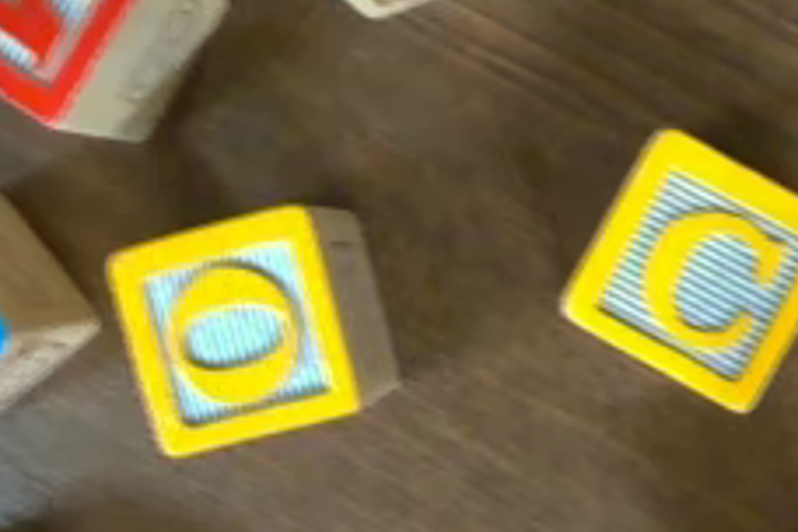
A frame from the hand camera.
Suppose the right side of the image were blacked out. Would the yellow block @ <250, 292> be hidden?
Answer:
No
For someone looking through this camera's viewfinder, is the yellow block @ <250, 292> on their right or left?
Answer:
Left
